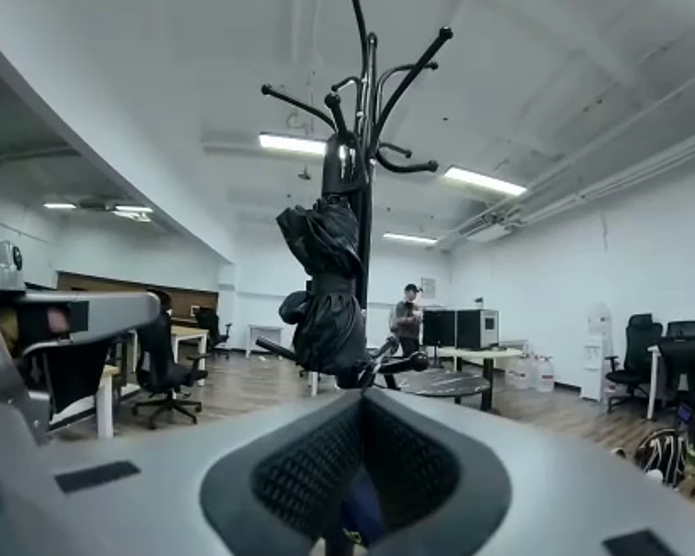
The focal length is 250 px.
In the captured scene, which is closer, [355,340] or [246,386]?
[355,340]

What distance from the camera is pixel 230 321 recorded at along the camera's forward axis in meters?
5.956

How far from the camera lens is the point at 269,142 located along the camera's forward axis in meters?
2.557

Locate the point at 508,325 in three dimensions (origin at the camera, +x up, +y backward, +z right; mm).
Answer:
(-933, -4293, 3014)

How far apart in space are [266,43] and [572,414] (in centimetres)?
540.0

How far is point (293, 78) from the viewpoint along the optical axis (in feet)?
8.280

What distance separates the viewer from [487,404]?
2.694 metres

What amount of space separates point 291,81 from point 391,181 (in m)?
2.418

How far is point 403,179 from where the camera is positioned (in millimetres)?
4277

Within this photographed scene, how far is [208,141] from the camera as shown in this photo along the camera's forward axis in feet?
11.800

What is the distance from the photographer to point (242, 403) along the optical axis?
2.886 m

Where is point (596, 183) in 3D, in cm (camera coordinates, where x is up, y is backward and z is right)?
(125.8, -247.5, 341.3)

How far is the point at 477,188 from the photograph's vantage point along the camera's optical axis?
13.556ft

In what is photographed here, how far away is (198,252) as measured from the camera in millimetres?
5846

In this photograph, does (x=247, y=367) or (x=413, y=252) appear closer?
(x=247, y=367)

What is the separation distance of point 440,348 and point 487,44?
3.567 meters

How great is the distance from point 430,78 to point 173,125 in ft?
12.004

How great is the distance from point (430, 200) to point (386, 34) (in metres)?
3.315

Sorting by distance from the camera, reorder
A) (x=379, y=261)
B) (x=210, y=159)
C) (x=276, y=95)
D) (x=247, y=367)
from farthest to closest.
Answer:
(x=379, y=261)
(x=247, y=367)
(x=210, y=159)
(x=276, y=95)

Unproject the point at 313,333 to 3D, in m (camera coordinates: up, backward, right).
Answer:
(-0.063, -0.283, -0.038)

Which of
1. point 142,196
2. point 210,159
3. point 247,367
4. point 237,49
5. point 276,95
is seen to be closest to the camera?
point 276,95

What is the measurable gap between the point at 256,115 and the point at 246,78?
2.032 feet

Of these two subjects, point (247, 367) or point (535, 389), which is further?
point (247, 367)
